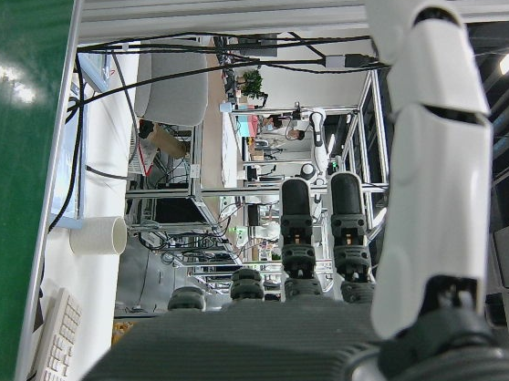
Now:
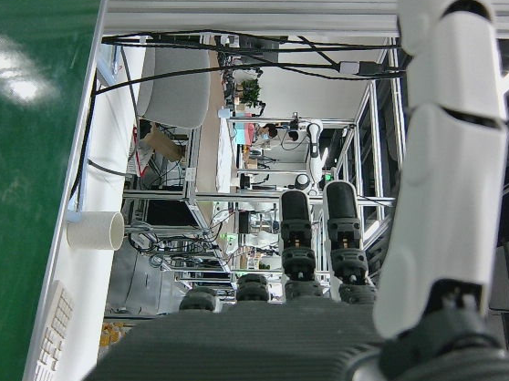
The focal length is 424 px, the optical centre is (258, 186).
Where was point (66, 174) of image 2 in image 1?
[43, 195]
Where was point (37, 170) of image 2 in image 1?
[10, 196]
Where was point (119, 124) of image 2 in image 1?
[117, 128]
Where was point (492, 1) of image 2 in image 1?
out of view
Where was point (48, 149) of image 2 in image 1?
[21, 172]
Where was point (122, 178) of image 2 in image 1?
[123, 181]
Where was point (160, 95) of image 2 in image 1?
[158, 94]
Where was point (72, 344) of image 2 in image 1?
[82, 348]
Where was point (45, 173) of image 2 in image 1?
[19, 197]
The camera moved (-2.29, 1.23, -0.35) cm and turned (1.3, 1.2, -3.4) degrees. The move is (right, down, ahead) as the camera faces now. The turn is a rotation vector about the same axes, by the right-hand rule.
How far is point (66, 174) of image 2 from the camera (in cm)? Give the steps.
In image 1: (43, 195)
Lens distortion: small
Corrected for the turn = (43, 195) rotated by (-1.3, -1.2, 3.4) degrees = (31, 192)
Shift in x = 31 - 66 = -35 px
Pixels from centre = 31 - 258 = -227 px
Depth = (focal length × move right - pixels from centre × move ahead) / shift = (424 × (-2.29) - (-227) × (-0.35)) / (-35) = (-970.96 - 79.45) / (-35) = -1050.41 / (-35) = 30.0 cm
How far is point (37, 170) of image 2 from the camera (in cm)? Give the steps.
In image 1: (10, 196)
Lens distortion: small
Corrected for the turn = (10, 196) rotated by (-1.3, -1.2, 3.4) degrees = (-3, 191)
Shift in x = -3 - 37 = -40 px
Pixels from centre = -3 - 258 = -261 px
Depth = (focal length × move right - pixels from centre × move ahead) / shift = (424 × (-2.29) - (-261) × (-0.35)) / (-40) = (-970.96 - 91.35) / (-40) = -1062.31 / (-40) = 26.6 cm
